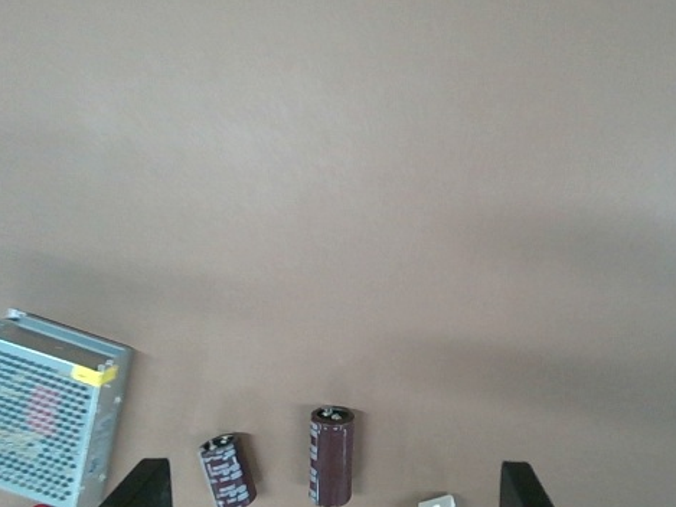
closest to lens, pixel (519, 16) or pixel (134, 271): pixel (519, 16)
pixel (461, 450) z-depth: 38 centimeters
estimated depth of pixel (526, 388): 36 centimeters
